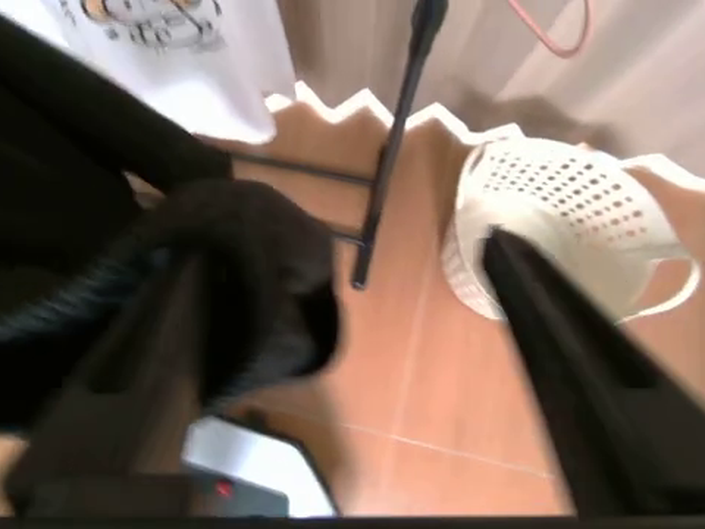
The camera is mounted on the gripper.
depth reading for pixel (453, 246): 1.038 metres
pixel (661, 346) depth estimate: 1.281 metres
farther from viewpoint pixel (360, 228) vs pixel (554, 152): pixel (360, 228)
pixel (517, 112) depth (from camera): 1.170 metres
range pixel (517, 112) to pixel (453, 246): 0.393 metres
